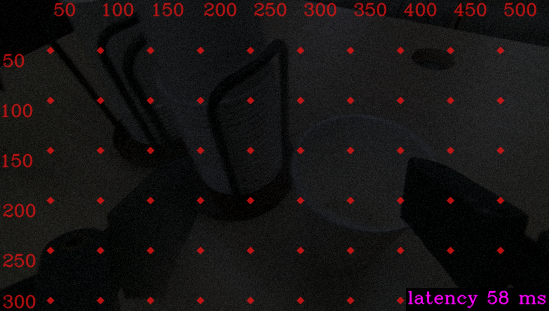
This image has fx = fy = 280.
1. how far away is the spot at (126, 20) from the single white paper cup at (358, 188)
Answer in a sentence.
The distance separating the single white paper cup at (358, 188) and the spot at (126, 20) is roughly 20.1 centimeters.
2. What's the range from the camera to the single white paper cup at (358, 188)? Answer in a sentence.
The distance between the camera and the single white paper cup at (358, 188) comes out to 21.6 centimeters.
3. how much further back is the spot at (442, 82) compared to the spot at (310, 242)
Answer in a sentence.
Measured from the camera, the spot at (442, 82) sits behind the spot at (310, 242) by 10.9 centimeters.
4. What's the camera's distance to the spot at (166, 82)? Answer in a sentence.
The camera is separated from the spot at (166, 82) by 16.1 centimeters.
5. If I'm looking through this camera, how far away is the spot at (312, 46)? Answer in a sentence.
The z-distance from the camera to the spot at (312, 46) is 38.8 centimeters.
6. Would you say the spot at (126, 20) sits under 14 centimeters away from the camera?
No.
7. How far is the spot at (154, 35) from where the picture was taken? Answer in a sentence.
Along the camera's viewing axis, the spot at (154, 35) is 14.2 centimeters out.
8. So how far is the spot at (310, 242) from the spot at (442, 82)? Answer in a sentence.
As the crow flies, the spot at (310, 242) to the spot at (442, 82) is 24.7 centimeters.
